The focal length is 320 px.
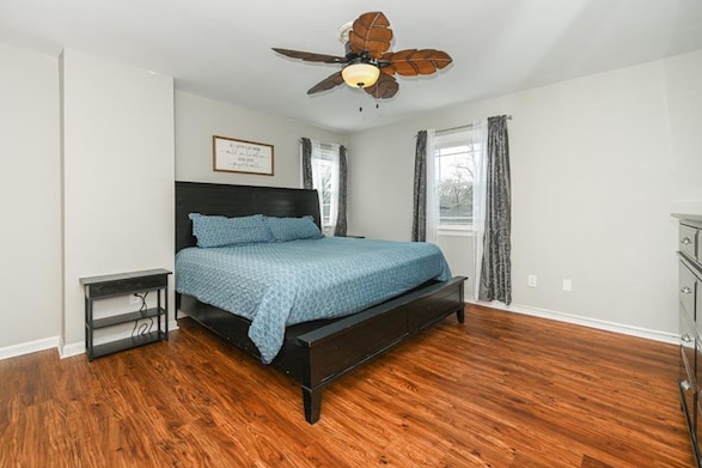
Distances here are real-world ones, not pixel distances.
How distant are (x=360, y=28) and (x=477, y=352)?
2.49 meters

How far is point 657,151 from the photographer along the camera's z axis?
2.88 m

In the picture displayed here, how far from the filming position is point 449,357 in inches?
102

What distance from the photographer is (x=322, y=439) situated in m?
1.66

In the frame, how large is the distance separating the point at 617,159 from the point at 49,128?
5084mm

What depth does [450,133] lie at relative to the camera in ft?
13.6

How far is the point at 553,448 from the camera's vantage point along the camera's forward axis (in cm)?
161

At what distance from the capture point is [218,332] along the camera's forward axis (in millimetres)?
2568

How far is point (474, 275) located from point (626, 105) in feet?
7.27

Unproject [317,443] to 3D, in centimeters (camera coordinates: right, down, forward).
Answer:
(-17, 105, 163)

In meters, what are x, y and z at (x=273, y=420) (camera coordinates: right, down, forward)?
(-0.44, 1.04, 1.80)

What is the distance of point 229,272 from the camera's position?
2376 mm

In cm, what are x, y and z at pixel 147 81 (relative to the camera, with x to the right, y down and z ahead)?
(-190, -142, 292)

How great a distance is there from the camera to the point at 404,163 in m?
4.69

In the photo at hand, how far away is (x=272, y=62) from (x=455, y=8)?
156 centimetres

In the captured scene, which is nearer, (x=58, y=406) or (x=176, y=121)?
(x=58, y=406)

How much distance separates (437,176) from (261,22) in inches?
113

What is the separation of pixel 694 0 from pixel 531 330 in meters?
2.68

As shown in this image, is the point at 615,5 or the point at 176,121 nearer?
the point at 615,5

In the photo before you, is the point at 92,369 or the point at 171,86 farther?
the point at 171,86

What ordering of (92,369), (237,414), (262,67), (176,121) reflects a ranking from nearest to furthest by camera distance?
(237,414) → (92,369) → (262,67) → (176,121)

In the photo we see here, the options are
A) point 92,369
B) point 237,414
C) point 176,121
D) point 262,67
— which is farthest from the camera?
point 176,121

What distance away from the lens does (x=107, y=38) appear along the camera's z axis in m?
2.37
